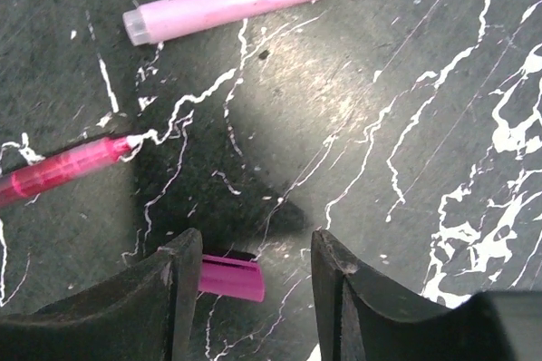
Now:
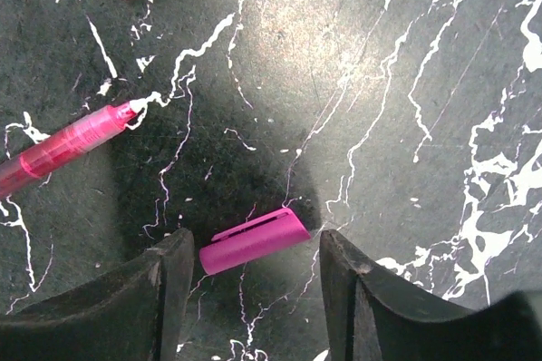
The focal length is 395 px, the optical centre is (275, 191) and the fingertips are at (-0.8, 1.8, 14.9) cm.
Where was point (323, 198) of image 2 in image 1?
[298, 246]
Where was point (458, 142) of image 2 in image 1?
[428, 208]
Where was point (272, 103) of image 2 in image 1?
[261, 153]
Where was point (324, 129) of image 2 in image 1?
[307, 182]
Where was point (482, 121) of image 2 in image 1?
[452, 192]
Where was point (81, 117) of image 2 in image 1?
[77, 145]
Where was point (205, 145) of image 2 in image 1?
[192, 184]
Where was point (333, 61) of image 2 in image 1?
[322, 122]
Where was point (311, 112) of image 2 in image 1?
[296, 165]
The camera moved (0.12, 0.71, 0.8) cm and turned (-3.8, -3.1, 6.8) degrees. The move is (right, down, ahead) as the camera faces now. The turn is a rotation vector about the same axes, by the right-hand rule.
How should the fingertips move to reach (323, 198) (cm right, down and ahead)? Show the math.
Same point in image 1: (298, 246)
Lens distortion: small
With the camera's turn undone = (298, 246) rotated by (3.8, 3.1, -6.8) degrees = (324, 215)
Shift in y = 215 - 198 = 17 px
Pixels from centre = 215 - 191 = 24 px
Depth = (focal length × move down - pixels from centre × move ahead) / shift = (395 × 0.71 - 24 × 0.8) / 17 = (280.45 - 19.2) / 17 = 261.25 / 17 = 15.4 cm
Right of the camera = (x - centre x) × depth / focal length = (323 - 275) × 15.4 / 395 = 1.9 cm
Down from the camera = (y - centre y) × depth / focal length = (198 - 191) × 15.4 / 395 = 0.3 cm
Offset = (right, down, depth) - fingertips = (1.9, 0.3, 15.4) - (-0.8, 1.8, 14.9) = (2.7, -1.5, 0.5) cm
Between the fingers? maybe
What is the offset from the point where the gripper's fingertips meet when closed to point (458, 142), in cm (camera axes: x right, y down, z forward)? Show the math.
Same point in image 1: (428, 208)
Lens distortion: small
With the camera's turn undone = (428, 208) rotated by (3.8, 3.1, -6.8) degrees = (453, 162)
Shift in y = 162 - 142 = 20 px
Pixels from centre = 162 - 191 = -29 px
Depth = (focal length × move down - pixels from centre × move ahead) / shift = (395 × 0.71 - (-29) × 0.8) / 20 = (280.45 - (-23.2)) / 20 = 303.65 / 20 = 15.2 cm
Right of the camera = (x - centre x) × depth / focal length = (458 - 275) × 15.2 / 395 = 7.0 cm
Down from the camera = (y - centre y) × depth / focal length = (142 - 191) × 15.2 / 395 = -1.9 cm
Offset = (right, down, depth) - fingertips = (7.0, -1.9, 15.2) - (-0.8, 1.8, 14.9) = (7.8, -3.7, 0.3) cm
Between the fingers? no
